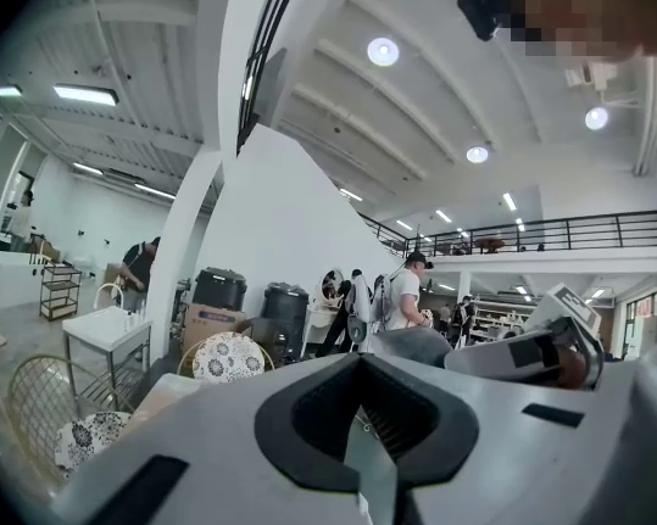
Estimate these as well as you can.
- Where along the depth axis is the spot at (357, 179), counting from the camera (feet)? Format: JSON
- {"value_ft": 24.8}
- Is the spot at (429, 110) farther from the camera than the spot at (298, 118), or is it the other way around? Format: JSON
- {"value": "spot at (298, 118)"}
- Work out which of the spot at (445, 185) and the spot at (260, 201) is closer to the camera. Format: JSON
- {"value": "spot at (260, 201)"}
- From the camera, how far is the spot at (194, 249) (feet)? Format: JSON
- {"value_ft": 14.3}
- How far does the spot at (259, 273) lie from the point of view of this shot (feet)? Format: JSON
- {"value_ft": 9.4}
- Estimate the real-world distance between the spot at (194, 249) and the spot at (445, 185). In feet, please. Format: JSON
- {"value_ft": 26.6}
